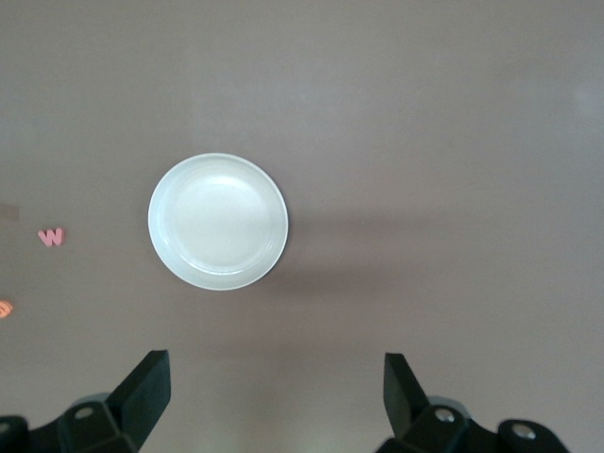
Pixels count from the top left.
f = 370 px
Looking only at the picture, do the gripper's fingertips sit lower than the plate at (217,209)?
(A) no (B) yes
B
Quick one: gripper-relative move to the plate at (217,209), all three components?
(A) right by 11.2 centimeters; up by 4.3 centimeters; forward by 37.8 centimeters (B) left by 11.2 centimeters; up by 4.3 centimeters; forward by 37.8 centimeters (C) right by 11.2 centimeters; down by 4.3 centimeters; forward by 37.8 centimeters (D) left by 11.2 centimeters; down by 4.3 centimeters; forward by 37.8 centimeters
B
